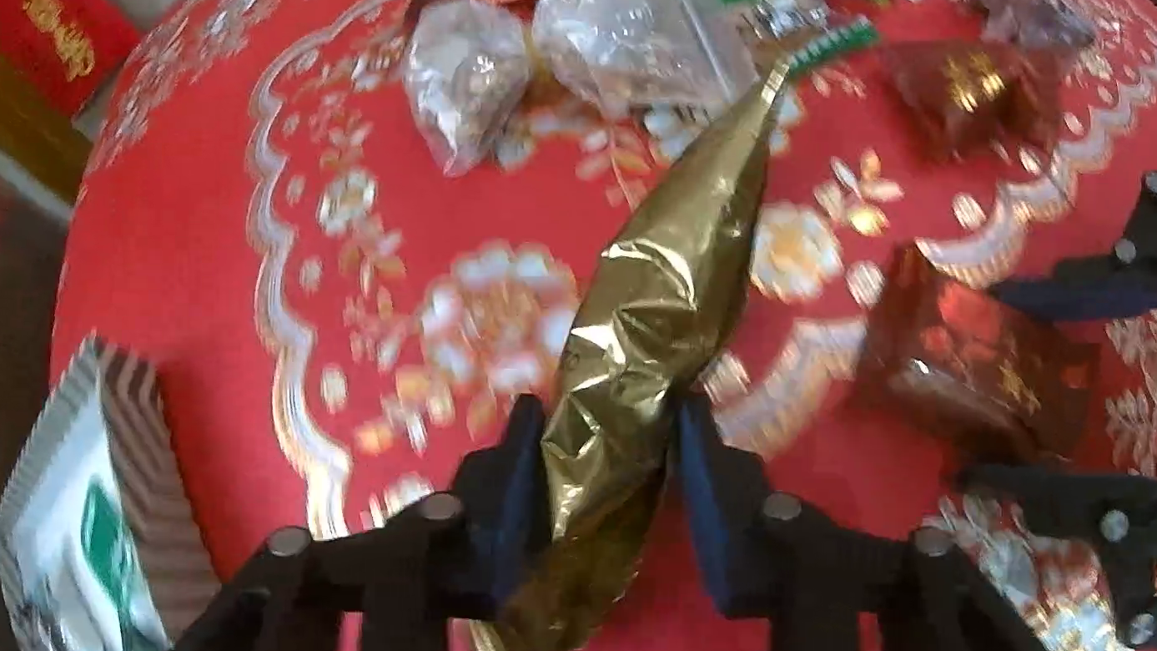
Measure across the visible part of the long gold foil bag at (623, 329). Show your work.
Actual size: about 3.2 cm
Endpoints: (578, 309), (706, 367)
Apparent size = sqrt((706 - 578)^2 + (367 - 309)^2) = 141 px
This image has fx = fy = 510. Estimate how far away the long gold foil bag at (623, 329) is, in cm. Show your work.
Distance = focal length * actual size / apparent size = 510 * 3.2 / 141 = 11.6 cm
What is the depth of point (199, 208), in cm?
18.9
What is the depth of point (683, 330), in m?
0.11
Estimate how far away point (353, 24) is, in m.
0.22
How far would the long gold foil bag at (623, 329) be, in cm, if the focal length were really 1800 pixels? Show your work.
Distance = focal length * actual size / apparent size = 1800 * 3.2 / 141 = 40.9 cm
